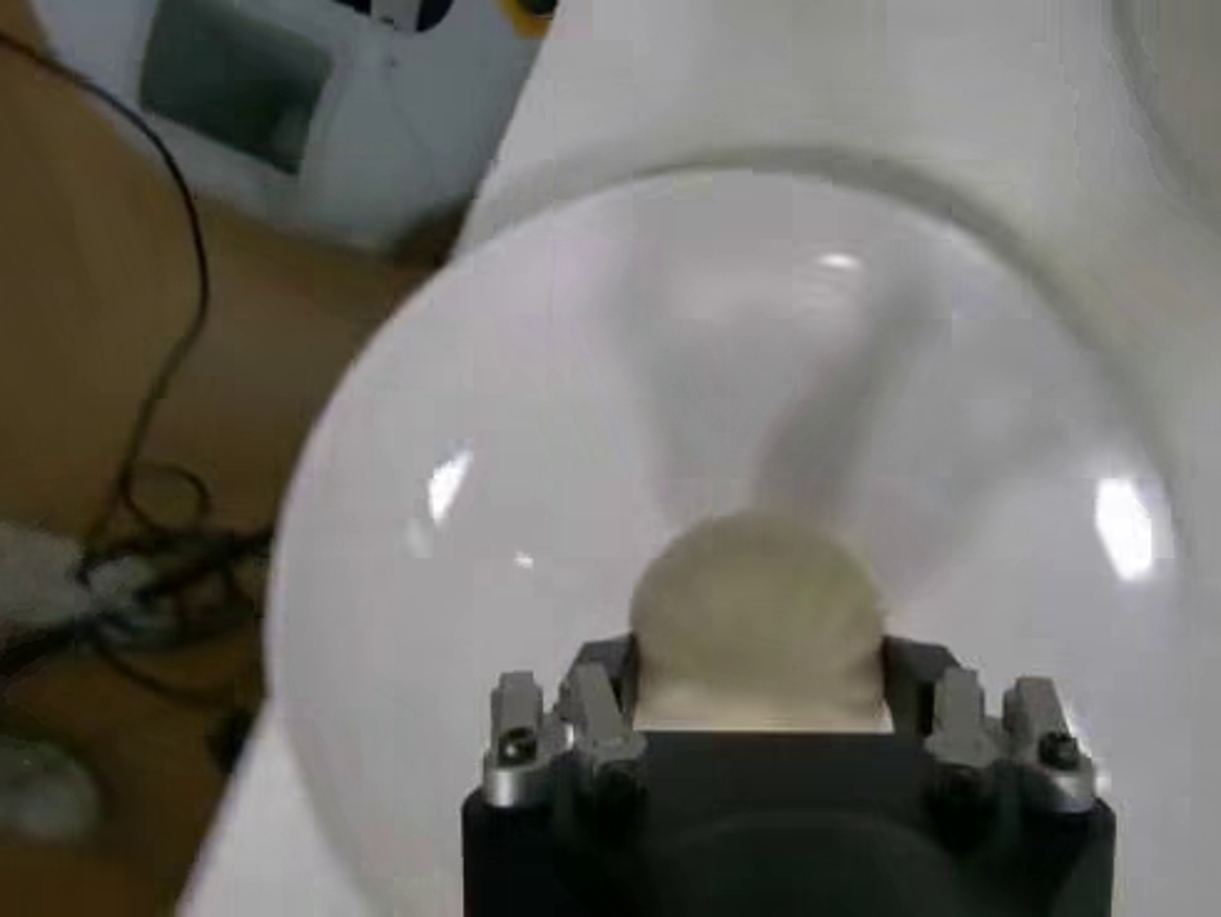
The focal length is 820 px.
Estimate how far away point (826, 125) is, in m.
0.30
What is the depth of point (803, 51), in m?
0.29
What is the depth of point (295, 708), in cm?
28.3
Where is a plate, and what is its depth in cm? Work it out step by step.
Pixel: (731, 342)
Opposite edges: (273, 590), (1141, 446)
Size in pixels = sqrt((1141 - 273)^2 + (590 - 446)^2) = 880 px
Physical size ≈ 30.3 cm
Distance = focal length * physical size / size in pixels = 820 * 30.3 / 880 = 28.2 cm
